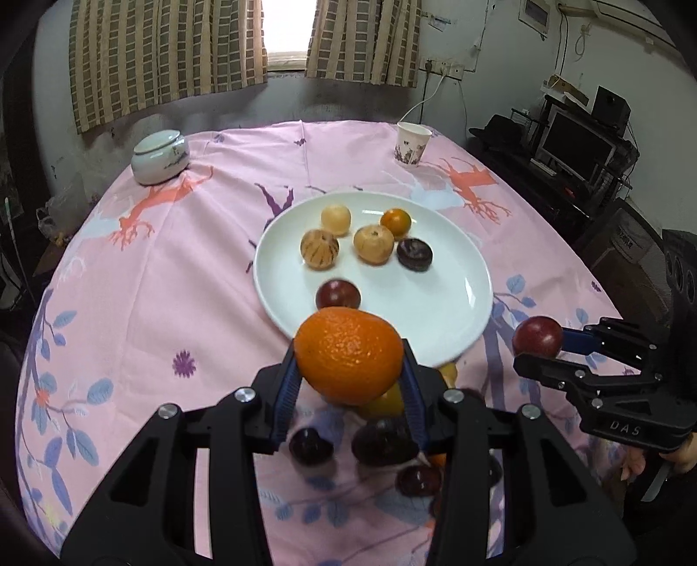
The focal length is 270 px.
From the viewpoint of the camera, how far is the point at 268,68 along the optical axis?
80.9 cm

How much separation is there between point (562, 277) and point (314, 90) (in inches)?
43.92

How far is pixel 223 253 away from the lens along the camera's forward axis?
0.30m

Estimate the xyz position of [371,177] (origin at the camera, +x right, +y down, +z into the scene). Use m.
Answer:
(0.041, -0.180, 0.463)

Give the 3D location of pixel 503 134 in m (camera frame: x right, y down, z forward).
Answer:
(0.758, -0.695, 1.015)

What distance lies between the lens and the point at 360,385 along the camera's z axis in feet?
0.29

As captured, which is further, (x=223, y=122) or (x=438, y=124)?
(x=438, y=124)

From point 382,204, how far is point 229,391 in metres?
0.29

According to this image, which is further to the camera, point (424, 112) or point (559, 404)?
point (424, 112)

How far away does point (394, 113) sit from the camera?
109.1cm

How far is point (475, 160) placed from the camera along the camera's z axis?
574 mm

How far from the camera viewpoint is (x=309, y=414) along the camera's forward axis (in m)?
0.19

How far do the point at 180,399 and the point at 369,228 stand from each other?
26.3 cm

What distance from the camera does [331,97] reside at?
0.98m

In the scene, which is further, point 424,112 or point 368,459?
point 424,112

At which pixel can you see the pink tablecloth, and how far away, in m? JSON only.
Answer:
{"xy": [144, 279], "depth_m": 0.260}

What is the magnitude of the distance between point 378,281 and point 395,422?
0.16 m

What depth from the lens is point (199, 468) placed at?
146 mm

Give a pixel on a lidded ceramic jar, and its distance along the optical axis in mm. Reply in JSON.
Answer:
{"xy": [160, 157], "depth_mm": 386}
